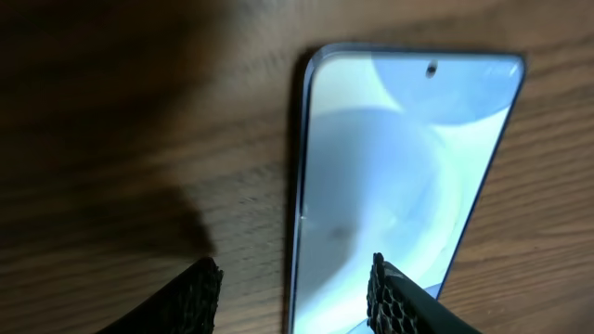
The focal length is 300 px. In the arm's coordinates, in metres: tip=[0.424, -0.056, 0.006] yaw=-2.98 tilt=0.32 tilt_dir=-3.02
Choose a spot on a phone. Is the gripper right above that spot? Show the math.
Phone: pixel (405, 108)
Where the gripper would land: (282, 244)
Error right in the image ~ 0.034 m
Error up in the image ~ 0.049 m
Image right, in the arm's axes = (cos(yaw), sin(yaw)) = (cos(-2.98), sin(-2.98)) = (-0.987, -0.161)
Image up, in the arm's axes = (-sin(yaw), cos(yaw)) = (0.161, -0.987)
Move = error right * image right + error up * image up = 0.034 * (-0.987, -0.161) + 0.049 * (0.161, -0.987) = (-0.026, -0.054) m
Target = tip + move = (0.424, -0.056) + (-0.026, -0.054) = (0.398, -0.110) m
Length of the move = sqrt((-0.026)**2 + (-0.054)**2) = 0.060 m
Lined up (within 0.02 m)? 0.060 >= 0.02, so no
